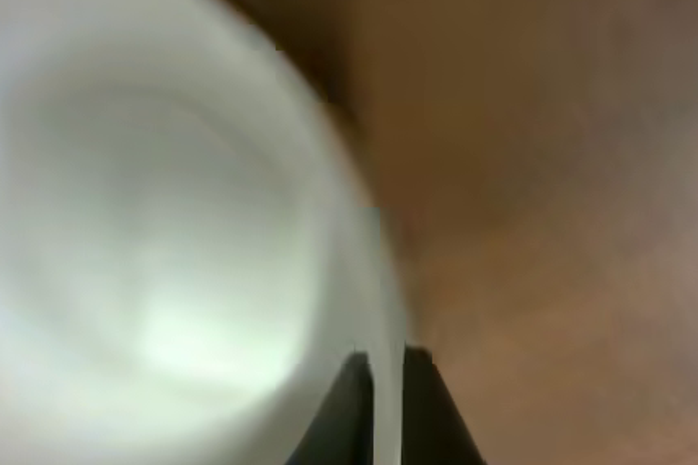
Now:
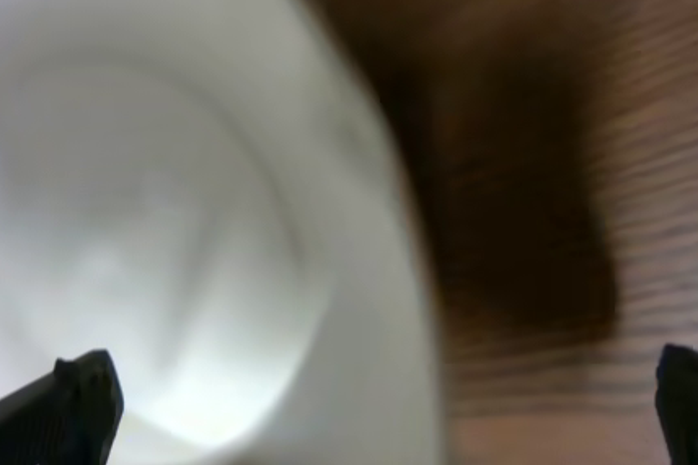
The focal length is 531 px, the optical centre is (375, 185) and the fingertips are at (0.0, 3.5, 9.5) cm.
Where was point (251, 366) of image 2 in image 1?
[264, 307]
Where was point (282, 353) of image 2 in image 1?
[287, 288]
